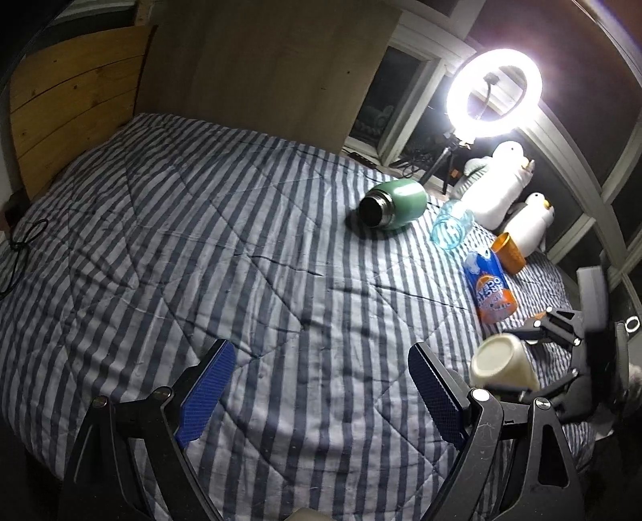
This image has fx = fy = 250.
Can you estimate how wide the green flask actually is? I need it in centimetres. about 7.1 cm
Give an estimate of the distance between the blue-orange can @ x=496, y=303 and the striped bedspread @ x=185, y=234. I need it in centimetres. about 41.9 cm
